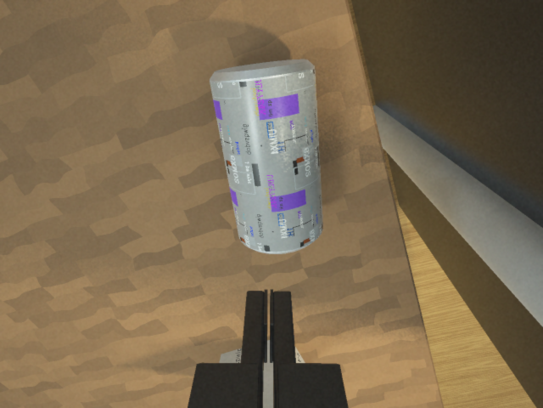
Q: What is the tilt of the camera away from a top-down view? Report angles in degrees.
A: 27
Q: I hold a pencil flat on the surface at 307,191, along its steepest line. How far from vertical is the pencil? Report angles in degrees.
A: 46
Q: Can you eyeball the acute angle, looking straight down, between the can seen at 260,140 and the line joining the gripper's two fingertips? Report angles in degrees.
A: 83
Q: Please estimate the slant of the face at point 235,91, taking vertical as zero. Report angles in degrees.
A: 65
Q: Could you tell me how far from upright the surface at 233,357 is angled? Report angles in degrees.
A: 0
